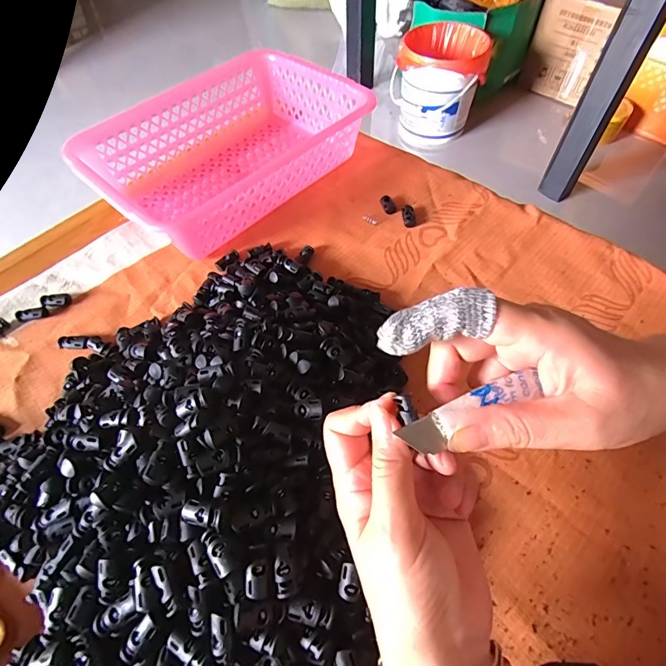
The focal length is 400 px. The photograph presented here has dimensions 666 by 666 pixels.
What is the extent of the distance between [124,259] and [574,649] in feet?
1.659

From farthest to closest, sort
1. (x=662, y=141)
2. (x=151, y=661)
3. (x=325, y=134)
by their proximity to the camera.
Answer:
(x=662, y=141) → (x=325, y=134) → (x=151, y=661)

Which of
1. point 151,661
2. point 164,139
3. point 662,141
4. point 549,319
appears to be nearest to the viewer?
point 549,319

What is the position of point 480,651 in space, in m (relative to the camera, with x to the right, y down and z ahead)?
(0.068, 0.147, 0.183)

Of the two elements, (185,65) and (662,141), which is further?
(185,65)

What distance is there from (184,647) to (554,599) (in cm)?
22.7

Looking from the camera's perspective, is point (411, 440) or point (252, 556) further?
point (252, 556)

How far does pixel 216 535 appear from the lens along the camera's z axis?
8.95 inches

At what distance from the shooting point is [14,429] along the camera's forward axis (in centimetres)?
33.2

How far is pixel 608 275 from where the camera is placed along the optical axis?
1.310ft

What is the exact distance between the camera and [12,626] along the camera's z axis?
0.836 feet

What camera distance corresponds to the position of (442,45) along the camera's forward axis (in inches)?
50.76

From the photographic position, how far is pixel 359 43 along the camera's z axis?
1.368 metres

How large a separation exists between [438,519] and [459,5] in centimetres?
156.5

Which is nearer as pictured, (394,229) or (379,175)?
(394,229)

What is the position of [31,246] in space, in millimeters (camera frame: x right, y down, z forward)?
(-348, -100, 457)

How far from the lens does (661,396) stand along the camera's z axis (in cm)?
17.4

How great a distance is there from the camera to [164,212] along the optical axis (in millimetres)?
476

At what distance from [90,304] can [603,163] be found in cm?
159.4

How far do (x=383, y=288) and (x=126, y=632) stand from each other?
1.062 ft

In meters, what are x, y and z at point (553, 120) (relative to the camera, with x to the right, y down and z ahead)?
(0.841, -0.812, 1.516)

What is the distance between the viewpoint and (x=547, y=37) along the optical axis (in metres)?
1.384

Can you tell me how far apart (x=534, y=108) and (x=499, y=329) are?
172.4cm
